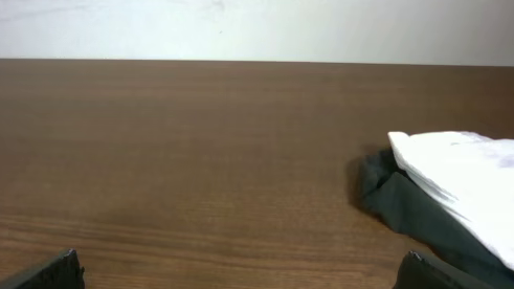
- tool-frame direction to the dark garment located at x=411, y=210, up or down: down
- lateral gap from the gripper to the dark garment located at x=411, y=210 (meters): right 0.152
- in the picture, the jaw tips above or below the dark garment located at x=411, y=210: below
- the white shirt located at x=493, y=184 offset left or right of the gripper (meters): right 0.242
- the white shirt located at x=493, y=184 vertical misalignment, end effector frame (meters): down 0.101
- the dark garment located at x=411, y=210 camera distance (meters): 0.302
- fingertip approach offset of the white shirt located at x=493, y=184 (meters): 0.206
